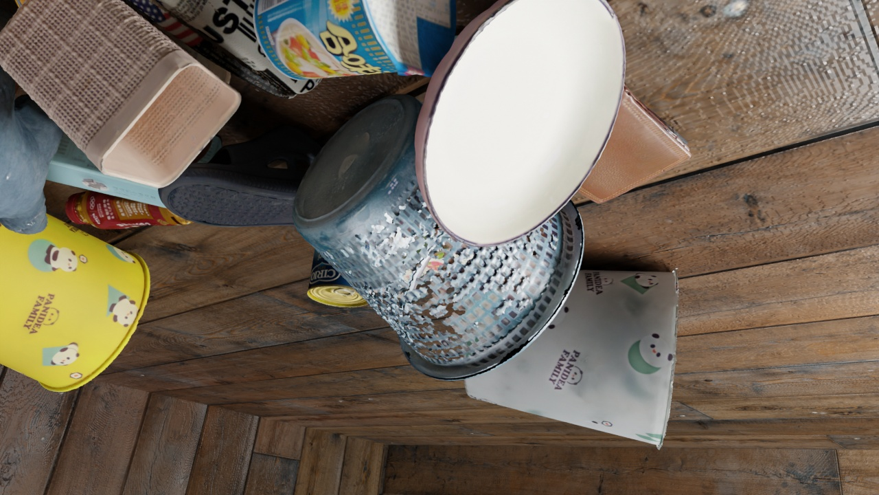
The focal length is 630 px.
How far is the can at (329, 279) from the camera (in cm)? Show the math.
Opposite edges: (314, 251), (367, 304)
True size ≈ 9.1 cm
Size in the image = sqrt((367 - 314)^2 + (304 - 251)^2) = 75 px
Depth = focal length * true size / size in the image = 630 * 9.1 / 75 = 76.4 cm
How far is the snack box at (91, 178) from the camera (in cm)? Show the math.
Opposite edges: (51, 160), (208, 161)
True size ≈ 15.8 cm
Size in the image = sqrt((208 - 51)^2 + (161 - 160)^2) = 157 px
Depth = focal length * true size / size in the image = 630 * 15.8 / 157 = 63.4 cm
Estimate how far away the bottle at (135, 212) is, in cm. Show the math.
Opposite edges: (68, 198), (191, 223)
True size ≈ 15.2 cm
Size in the image = sqrt((191 - 68)^2 + (223 - 198)^2) = 126 px
Depth = focal length * true size / size in the image = 630 * 15.2 / 126 = 76.0 cm
